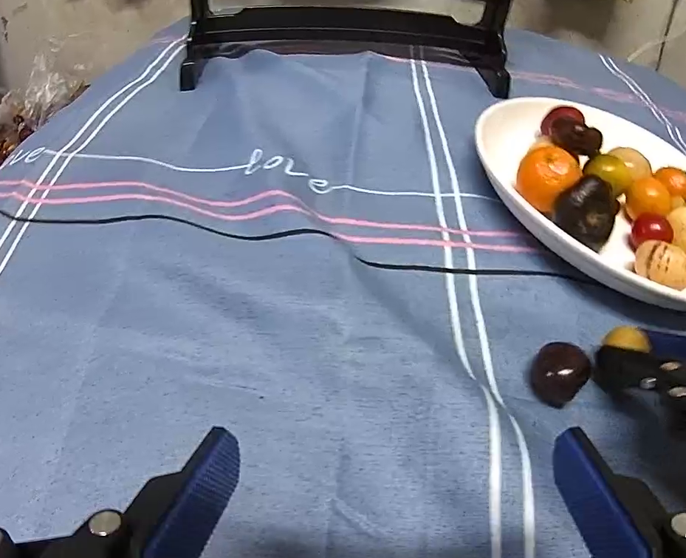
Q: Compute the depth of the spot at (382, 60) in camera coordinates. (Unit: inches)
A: Its depth is about 19 inches.
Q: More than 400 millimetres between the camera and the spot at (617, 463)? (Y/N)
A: N
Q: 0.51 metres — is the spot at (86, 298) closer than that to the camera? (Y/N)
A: Y
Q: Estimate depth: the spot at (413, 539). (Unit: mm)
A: Estimated at 152 millimetres.
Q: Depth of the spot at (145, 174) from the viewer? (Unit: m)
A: Roughly 0.30 metres from the viewpoint.
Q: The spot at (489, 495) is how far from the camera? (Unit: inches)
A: Maybe 6 inches.
